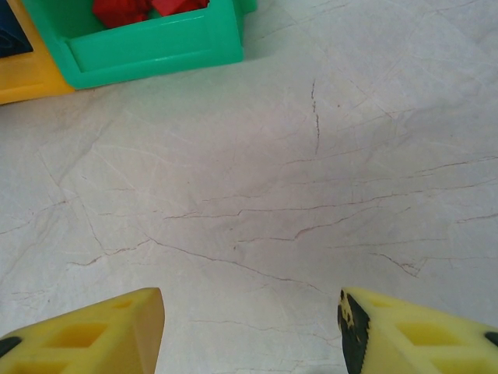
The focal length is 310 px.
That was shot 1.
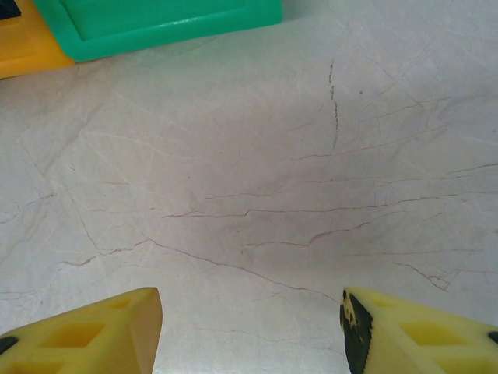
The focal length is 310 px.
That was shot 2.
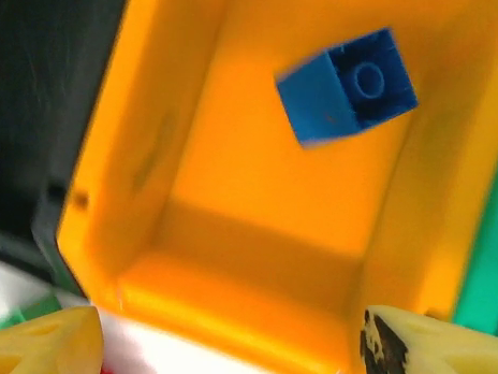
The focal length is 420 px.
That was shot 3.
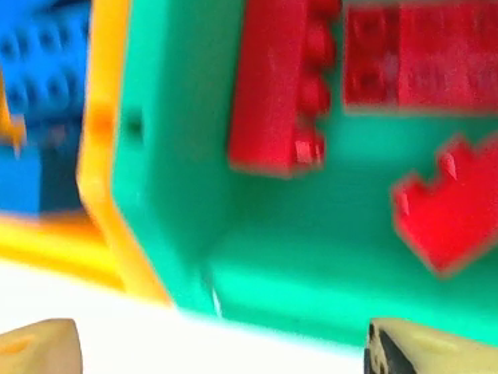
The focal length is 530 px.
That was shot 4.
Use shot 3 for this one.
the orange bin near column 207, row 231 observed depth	0.207 metres
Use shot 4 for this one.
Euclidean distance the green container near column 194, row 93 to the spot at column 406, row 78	0.063 metres
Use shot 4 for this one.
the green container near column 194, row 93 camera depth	0.134 metres
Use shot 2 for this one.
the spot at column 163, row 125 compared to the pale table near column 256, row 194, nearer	The pale table near column 256, row 194
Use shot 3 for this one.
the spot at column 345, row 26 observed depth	0.194 metres
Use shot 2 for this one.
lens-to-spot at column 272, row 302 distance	0.147 metres
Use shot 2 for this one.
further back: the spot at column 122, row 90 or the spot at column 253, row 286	The spot at column 122, row 90
